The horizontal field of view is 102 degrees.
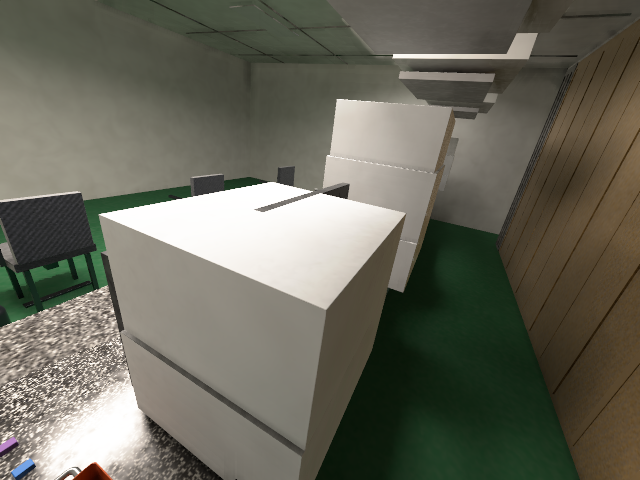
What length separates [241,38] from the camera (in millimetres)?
5269

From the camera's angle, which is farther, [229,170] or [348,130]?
[229,170]

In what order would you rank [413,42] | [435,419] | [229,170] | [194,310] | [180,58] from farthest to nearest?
[229,170]
[180,58]
[435,419]
[413,42]
[194,310]

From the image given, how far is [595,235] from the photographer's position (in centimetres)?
210.2

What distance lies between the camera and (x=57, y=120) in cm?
423.2

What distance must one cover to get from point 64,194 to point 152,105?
14.377ft

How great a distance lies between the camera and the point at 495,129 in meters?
5.343

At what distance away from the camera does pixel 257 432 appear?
48.2cm

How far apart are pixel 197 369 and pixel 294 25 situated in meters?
5.208

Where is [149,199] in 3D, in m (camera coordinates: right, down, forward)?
(-3.472, -0.825, 5.311)

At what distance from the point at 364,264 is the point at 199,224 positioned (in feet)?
1.137

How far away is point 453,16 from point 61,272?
389.1cm

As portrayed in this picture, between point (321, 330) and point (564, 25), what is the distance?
4.920 meters

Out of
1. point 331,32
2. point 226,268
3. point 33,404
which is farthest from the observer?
point 331,32

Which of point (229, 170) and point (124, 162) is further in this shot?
point (229, 170)

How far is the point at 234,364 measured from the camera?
0.467 m

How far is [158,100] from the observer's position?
18.036 ft

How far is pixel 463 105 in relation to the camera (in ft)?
12.176

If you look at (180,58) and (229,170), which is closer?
(180,58)

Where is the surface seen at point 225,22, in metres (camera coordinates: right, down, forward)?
(-1.627, -3.745, 4.490)

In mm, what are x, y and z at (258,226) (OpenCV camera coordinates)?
(-134, -29, 569)

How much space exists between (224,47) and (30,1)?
3269 mm

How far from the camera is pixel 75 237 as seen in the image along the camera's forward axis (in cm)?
221.5
